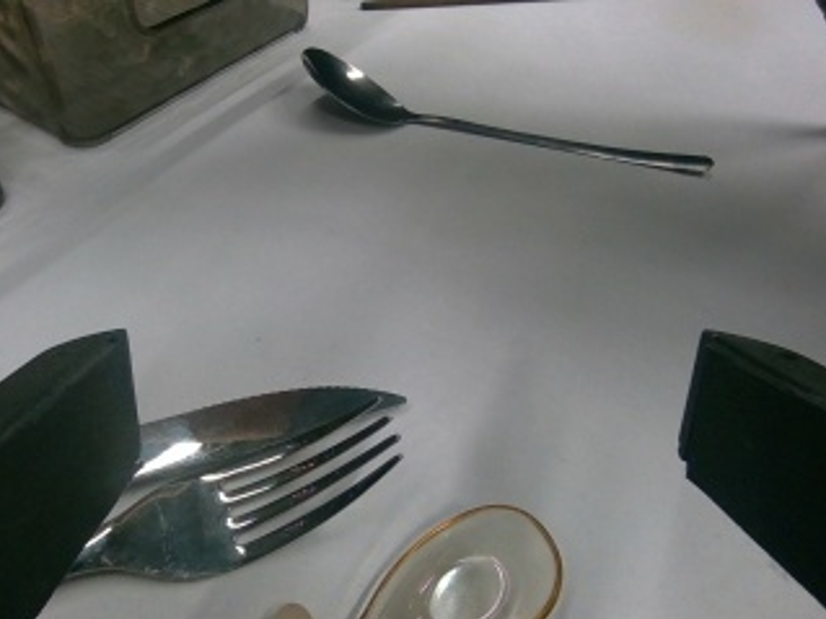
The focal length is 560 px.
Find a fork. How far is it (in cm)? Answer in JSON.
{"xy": [177, 537], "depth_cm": 12.2}
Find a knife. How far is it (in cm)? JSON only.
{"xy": [249, 428], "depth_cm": 14.2}
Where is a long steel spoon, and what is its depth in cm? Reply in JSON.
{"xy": [358, 94], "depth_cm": 23.3}
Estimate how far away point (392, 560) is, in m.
0.13
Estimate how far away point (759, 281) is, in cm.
20.5
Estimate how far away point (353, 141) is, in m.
0.23
